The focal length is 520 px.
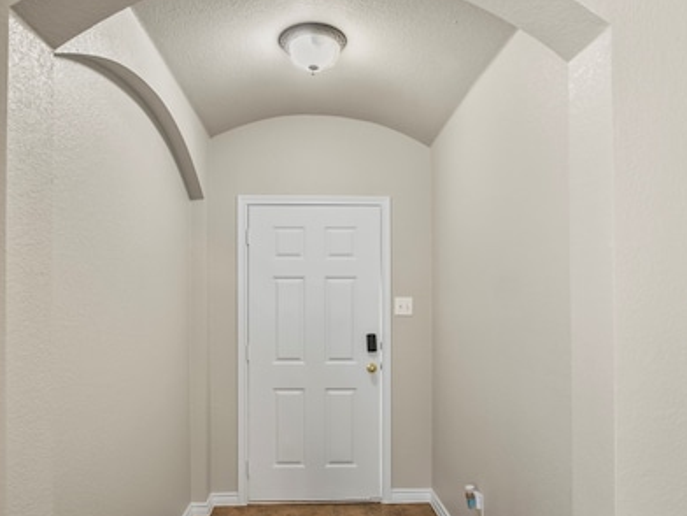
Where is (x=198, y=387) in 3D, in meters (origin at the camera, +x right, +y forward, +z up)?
(-0.85, 3.06, -0.76)

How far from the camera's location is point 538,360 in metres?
1.75

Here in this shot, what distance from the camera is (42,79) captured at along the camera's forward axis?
4.44 feet

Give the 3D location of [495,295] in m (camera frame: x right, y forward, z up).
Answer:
(0.64, 2.19, -0.16)

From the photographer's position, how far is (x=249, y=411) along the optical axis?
3186 mm

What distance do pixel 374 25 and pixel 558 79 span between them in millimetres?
810

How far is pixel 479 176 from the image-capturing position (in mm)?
2400

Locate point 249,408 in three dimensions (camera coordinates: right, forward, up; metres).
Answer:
(-0.58, 3.19, -0.93)

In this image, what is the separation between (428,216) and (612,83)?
6.87ft

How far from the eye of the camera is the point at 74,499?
1527 millimetres

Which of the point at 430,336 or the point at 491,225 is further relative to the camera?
the point at 430,336

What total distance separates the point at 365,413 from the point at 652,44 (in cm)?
253

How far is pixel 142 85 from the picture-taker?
81.7 inches

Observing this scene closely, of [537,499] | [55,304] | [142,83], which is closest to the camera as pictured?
[55,304]

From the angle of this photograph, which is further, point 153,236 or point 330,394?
point 330,394

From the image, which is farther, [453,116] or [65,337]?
[453,116]

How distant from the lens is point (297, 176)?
325 cm

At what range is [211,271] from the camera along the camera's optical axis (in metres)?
3.20

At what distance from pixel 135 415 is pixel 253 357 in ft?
3.86

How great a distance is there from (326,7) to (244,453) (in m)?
2.48

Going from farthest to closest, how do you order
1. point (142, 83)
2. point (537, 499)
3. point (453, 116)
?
1. point (453, 116)
2. point (142, 83)
3. point (537, 499)

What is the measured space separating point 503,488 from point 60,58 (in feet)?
6.96

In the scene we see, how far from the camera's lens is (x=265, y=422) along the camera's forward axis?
10.5 feet
